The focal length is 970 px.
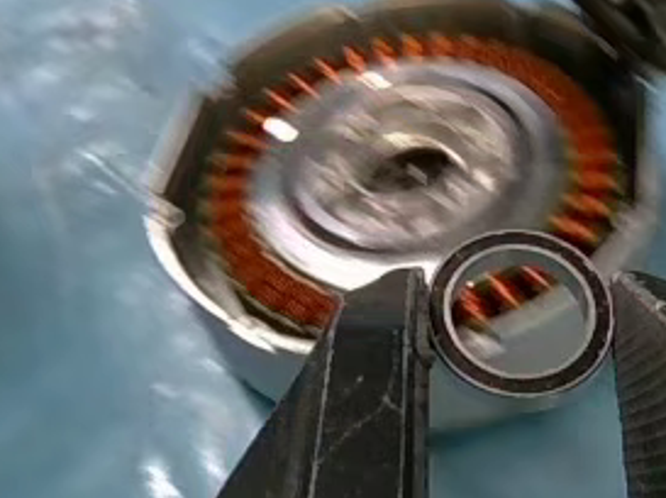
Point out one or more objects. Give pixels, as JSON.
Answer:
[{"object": "small metal ring", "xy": [520, 313]}]

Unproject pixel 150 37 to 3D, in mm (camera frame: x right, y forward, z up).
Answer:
(-51, 272, 59)

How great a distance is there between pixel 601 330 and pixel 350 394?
0.117 feet

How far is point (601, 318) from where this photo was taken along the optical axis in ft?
0.33

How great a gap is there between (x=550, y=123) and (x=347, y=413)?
11.9 centimetres

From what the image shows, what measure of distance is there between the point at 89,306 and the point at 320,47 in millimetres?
75

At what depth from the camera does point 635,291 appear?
0.303ft

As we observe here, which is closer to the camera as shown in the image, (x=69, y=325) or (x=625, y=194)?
(x=625, y=194)

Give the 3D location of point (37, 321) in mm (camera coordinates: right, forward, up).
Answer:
(-63, 215, -15)

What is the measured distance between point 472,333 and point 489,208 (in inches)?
2.38

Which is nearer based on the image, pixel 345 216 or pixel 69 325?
pixel 345 216

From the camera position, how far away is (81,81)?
266mm

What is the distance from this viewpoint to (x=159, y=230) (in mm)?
176

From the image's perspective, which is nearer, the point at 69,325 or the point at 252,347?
the point at 252,347

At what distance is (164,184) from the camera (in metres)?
0.18

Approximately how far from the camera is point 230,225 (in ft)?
0.59

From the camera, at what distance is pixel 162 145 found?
24.3 cm

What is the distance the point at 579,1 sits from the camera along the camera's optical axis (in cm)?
17.5
